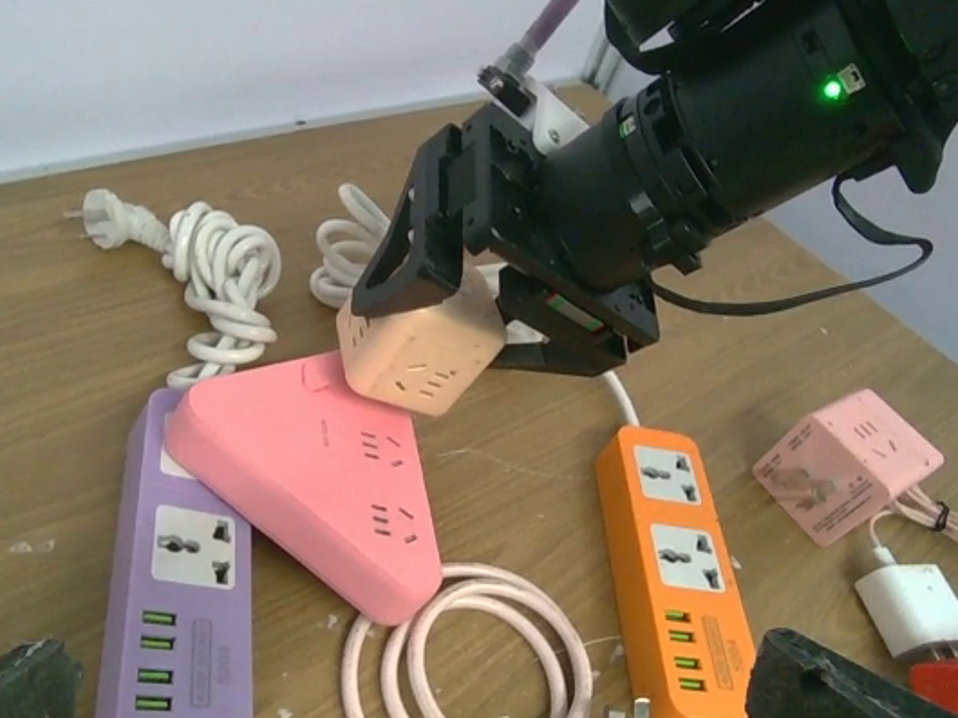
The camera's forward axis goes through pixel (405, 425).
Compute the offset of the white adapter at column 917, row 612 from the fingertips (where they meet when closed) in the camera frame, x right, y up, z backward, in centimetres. [26.4, -6.3, -26.8]
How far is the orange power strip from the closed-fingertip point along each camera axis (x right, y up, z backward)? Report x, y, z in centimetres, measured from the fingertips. [12.7, -6.1, -22.4]
